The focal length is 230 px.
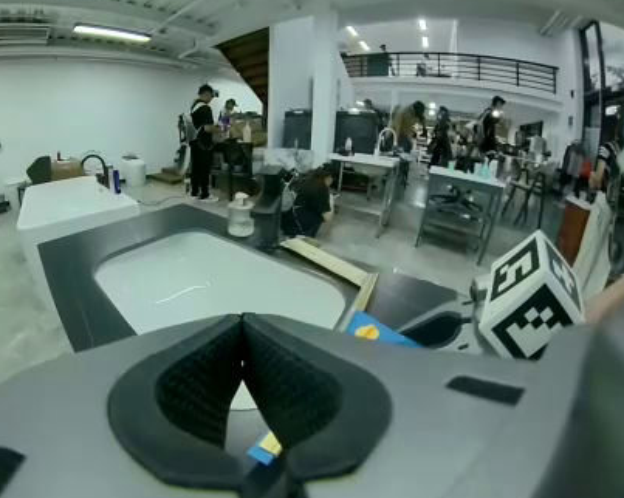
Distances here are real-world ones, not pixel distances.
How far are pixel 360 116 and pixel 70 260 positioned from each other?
308.7 centimetres

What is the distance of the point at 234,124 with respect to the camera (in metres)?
3.100

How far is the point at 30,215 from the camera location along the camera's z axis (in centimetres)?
74.2

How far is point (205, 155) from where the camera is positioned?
107.41 inches

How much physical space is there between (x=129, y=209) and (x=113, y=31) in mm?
2864

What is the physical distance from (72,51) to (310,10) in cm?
363.5

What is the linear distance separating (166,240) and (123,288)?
7.60 inches

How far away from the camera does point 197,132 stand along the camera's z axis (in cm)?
250.0

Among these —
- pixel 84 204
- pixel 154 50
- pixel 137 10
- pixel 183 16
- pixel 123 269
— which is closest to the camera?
pixel 123 269

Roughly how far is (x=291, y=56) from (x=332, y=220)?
256.4 cm

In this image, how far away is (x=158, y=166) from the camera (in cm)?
395.8

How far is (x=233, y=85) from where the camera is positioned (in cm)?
469.5

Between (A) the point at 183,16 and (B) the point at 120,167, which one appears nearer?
(A) the point at 183,16

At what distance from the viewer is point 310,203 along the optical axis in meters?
2.070

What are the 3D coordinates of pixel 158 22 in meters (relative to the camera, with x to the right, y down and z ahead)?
(-1.879, -3.089, 1.769)

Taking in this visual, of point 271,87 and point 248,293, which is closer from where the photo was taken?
point 248,293

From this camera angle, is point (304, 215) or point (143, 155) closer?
point (304, 215)

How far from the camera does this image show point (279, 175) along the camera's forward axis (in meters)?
0.471

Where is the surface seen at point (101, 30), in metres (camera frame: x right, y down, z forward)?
(-2.454, -2.733, 1.300)

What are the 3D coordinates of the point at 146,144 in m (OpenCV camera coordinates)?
(-3.225, -2.046, 3.527)

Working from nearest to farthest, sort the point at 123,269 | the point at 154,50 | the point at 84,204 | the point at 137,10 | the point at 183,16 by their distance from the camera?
the point at 123,269
the point at 84,204
the point at 137,10
the point at 183,16
the point at 154,50

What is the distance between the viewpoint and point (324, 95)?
97.17 inches

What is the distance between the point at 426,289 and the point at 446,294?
1.67 inches
